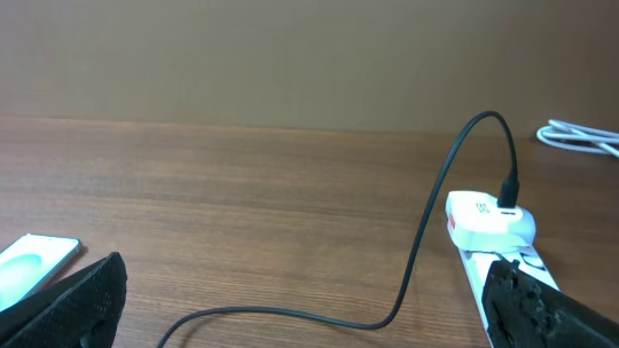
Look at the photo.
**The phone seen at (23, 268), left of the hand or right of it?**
Left!

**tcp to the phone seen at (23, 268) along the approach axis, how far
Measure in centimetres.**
18.5 cm or so.

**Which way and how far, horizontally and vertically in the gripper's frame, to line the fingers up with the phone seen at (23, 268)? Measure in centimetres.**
The gripper should go 26.0 cm to the left and 17.5 cm down.

